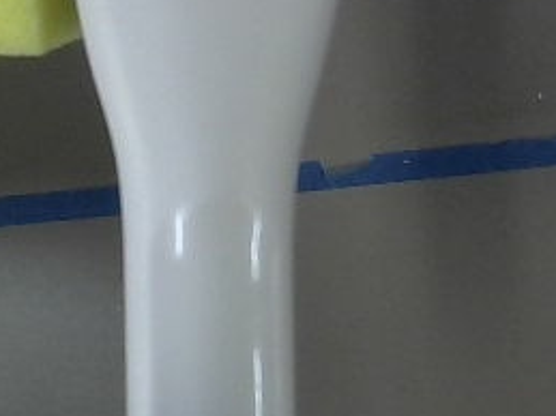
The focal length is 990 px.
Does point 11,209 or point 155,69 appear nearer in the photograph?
point 155,69

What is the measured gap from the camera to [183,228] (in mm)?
124

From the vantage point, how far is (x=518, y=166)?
33.4 centimetres

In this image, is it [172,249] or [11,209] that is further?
[11,209]

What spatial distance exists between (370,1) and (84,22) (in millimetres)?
204

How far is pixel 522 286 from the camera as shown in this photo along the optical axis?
1.123 ft

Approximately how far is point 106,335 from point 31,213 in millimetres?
49

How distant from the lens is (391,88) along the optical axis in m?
0.326

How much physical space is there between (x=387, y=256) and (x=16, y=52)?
19.9cm

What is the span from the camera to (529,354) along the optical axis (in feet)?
1.139

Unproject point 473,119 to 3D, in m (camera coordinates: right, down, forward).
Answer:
(0.061, -0.028, 0.330)

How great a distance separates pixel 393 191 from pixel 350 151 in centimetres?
2.0

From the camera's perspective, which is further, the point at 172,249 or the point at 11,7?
the point at 11,7

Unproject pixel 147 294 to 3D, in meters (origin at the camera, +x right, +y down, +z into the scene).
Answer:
(-0.017, 0.011, 0.126)

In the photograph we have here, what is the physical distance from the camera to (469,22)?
0.324 m

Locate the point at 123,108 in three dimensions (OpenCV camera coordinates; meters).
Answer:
(-0.020, -0.013, 0.126)

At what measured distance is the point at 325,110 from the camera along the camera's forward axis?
325mm

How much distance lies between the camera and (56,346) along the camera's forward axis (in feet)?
1.091

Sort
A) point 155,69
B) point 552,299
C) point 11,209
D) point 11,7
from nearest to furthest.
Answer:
point 155,69, point 11,7, point 11,209, point 552,299

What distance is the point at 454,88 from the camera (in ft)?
1.075

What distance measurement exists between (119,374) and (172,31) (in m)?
0.233

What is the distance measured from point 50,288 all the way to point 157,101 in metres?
0.218

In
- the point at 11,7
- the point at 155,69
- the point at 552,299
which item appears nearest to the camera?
the point at 155,69
